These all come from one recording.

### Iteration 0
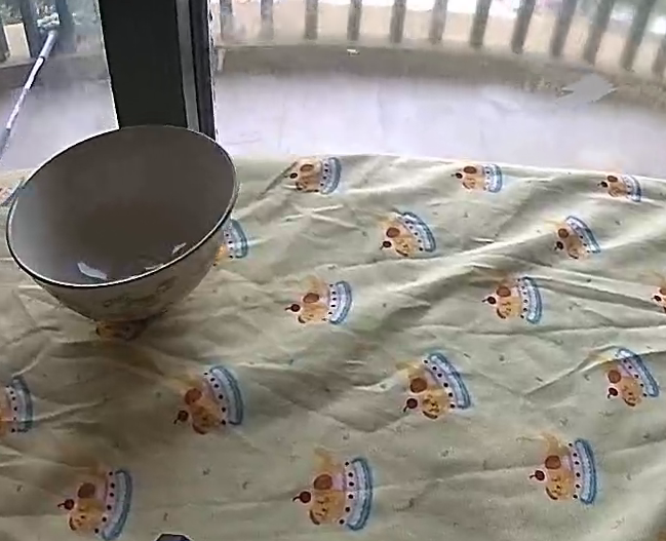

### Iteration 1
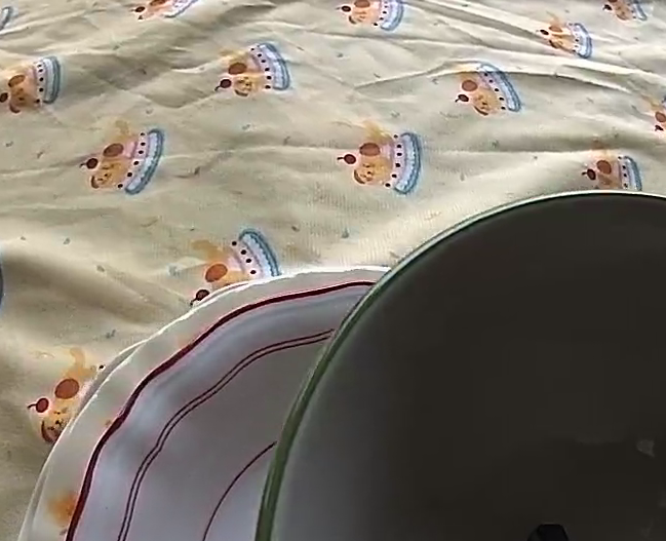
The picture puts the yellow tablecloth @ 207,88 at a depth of 0.298 metres.
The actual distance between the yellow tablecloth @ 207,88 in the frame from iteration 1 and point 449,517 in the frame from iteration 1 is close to 0.250 metres.
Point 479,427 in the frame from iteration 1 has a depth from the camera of 0.107 metres.
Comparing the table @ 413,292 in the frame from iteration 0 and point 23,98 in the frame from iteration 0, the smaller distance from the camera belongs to the table @ 413,292 in the frame from iteration 0.
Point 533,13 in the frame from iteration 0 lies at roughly 1.963 metres from the camera.
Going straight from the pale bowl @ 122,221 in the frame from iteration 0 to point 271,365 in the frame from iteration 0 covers 0.127 metres.
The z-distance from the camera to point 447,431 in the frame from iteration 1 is 0.103 metres.
